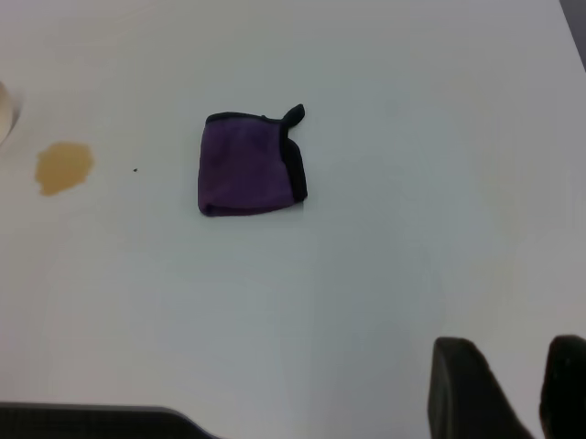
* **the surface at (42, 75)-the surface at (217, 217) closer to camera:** The surface at (217, 217).
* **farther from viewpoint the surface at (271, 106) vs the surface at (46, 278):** The surface at (271, 106).
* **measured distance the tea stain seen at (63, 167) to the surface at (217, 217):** 17.7 centimetres.
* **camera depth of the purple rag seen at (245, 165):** 57.6 centimetres.
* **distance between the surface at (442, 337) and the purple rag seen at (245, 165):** 25.5 centimetres.
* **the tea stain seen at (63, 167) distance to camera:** 59.4 centimetres.
